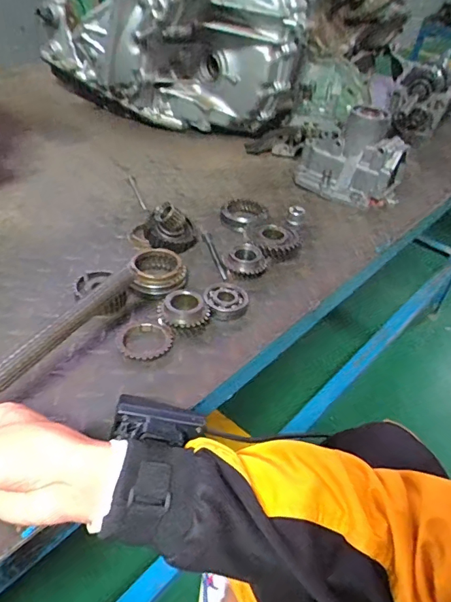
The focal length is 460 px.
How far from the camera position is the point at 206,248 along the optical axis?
0.64m

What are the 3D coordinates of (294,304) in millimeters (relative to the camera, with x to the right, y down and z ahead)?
(83, 4, 557)

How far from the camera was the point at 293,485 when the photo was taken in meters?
0.33

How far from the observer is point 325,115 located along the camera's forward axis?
0.88m

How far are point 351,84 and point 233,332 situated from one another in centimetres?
78.5

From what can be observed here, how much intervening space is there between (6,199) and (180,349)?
16.44 inches

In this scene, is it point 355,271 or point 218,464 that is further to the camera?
point 355,271

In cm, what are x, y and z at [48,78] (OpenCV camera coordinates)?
(-44.5, -55.8, 116.4)

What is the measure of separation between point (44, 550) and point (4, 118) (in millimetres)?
889

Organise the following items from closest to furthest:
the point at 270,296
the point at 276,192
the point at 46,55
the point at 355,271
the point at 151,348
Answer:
the point at 151,348 → the point at 270,296 → the point at 355,271 → the point at 276,192 → the point at 46,55

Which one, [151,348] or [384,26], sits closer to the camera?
[151,348]

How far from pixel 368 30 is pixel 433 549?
1177 mm

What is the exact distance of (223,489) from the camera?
12.07 inches

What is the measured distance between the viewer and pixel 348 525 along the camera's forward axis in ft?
1.03

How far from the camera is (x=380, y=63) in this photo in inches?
48.28

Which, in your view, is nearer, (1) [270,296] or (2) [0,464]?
(2) [0,464]

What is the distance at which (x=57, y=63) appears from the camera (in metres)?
1.06

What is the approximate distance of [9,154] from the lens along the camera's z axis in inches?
32.58

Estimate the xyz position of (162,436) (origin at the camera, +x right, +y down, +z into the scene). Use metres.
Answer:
(-0.046, 0.098, 0.337)

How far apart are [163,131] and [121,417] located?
79.5cm

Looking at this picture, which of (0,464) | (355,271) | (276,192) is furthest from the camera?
(276,192)

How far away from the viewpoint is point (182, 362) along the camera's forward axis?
1.542 ft

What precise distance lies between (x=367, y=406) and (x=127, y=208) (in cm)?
115.1
